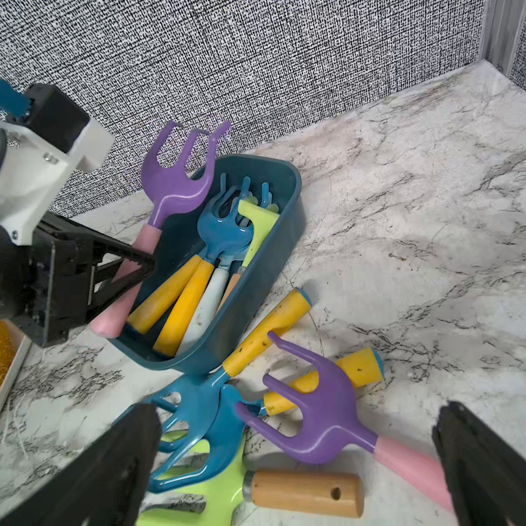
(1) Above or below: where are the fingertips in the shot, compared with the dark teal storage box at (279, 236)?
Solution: below
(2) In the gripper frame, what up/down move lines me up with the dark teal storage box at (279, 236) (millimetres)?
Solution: 35 millimetres down
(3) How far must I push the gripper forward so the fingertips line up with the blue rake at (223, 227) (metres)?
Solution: 0.267 metres
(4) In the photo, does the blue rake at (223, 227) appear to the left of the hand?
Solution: yes
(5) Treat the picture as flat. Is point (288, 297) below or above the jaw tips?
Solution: above
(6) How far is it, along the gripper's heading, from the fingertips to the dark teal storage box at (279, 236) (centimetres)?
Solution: 22.5 centimetres
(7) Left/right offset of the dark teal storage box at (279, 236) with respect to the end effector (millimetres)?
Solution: 21 millimetres left
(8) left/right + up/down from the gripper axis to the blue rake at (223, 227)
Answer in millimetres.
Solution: 91 millimetres left, then 43 millimetres down
